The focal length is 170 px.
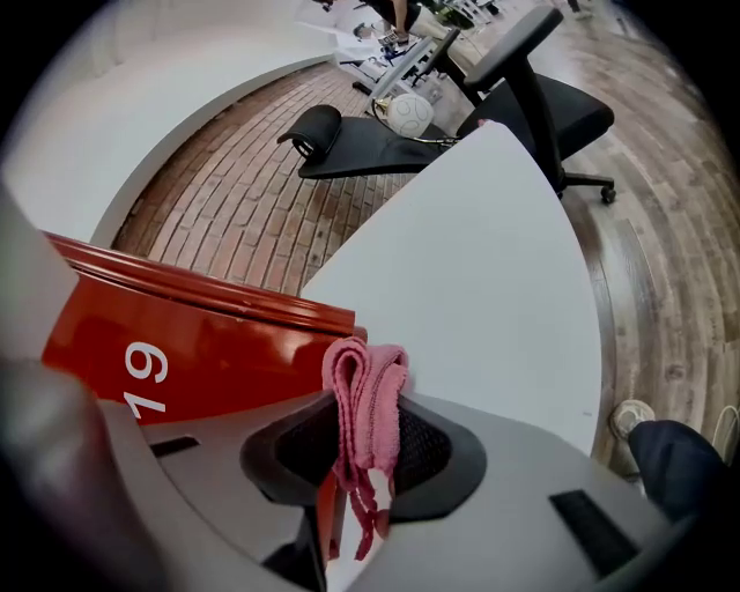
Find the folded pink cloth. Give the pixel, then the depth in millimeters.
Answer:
[367, 387], 89 millimeters

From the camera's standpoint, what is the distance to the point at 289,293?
0.553m

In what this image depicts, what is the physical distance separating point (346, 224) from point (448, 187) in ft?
2.213

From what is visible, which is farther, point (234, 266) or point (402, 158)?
point (234, 266)

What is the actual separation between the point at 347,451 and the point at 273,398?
2.46 inches

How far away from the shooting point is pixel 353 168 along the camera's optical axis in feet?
1.340

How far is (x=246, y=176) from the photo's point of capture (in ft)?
1.693

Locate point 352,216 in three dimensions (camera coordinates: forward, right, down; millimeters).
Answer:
(750, -66, -396)

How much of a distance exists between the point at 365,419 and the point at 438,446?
0.041 metres

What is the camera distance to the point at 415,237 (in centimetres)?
14.1

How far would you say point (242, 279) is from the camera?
18.86 inches

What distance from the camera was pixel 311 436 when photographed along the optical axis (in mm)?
64

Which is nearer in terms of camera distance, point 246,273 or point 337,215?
point 246,273

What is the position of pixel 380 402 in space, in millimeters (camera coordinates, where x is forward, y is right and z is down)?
(85, 8, 53)

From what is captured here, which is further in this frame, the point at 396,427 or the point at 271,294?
the point at 271,294

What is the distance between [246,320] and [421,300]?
0.123 meters

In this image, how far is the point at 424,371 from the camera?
0.345 ft

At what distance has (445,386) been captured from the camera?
0.090 meters
